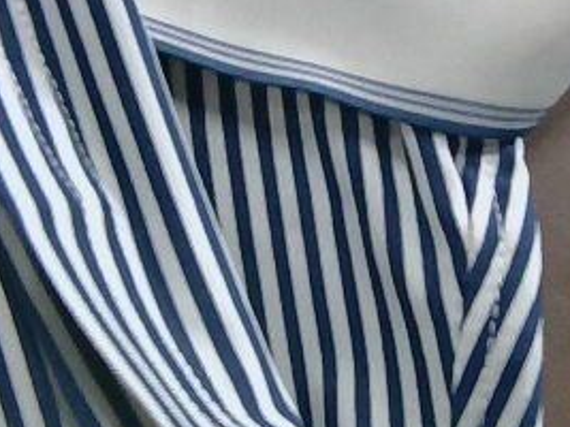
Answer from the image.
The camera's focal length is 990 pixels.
<question>Please tell me the depth of the spot at column 396, row 35 as seen from the camera. (in centimetres) Roughly is fine. Format: JSON</question>
<answer>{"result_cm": 18}</answer>
<question>How far off is the spot at column 5, row 231 from whoever took this picture, in centimetres? Roughly is fine. Format: JSON</question>
<answer>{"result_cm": 19}</answer>
<question>Next, the distance between the spot at column 351, row 304 and the spot at column 530, row 214. (in centimetres) Roughly is fine. Format: JSON</question>
<answer>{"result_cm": 4}</answer>
